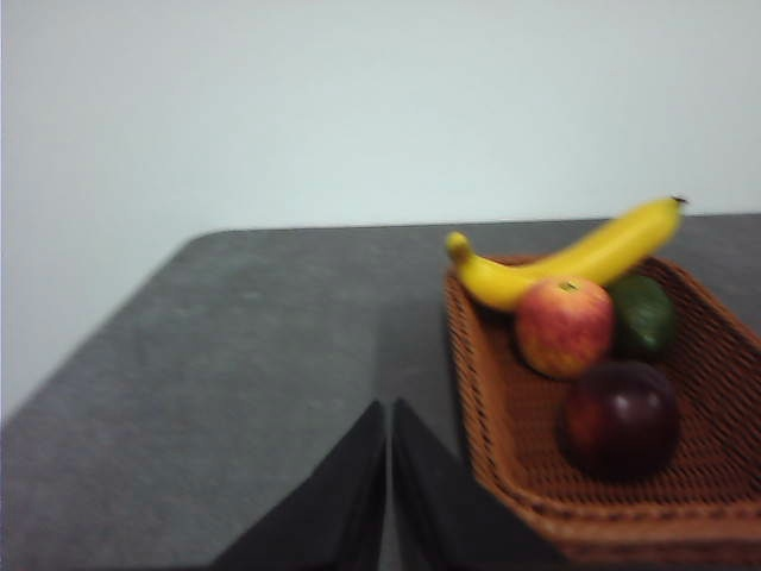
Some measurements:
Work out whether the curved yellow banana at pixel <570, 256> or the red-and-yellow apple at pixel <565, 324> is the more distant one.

the curved yellow banana

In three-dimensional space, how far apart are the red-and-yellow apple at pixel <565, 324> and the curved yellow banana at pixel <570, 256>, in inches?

3.6 in

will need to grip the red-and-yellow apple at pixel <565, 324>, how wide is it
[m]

0.068 m

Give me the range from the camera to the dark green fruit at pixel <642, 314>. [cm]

39.2 cm

